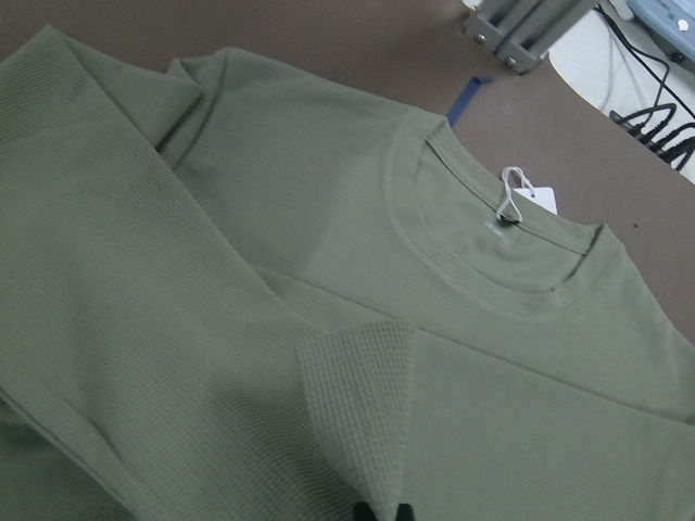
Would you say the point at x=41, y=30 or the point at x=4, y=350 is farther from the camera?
The point at x=41, y=30
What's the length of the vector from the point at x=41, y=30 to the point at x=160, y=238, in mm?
Approximately 166 mm
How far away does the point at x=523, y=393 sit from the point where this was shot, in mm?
Approximately 363 mm
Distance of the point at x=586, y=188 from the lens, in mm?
Approximately 425 mm
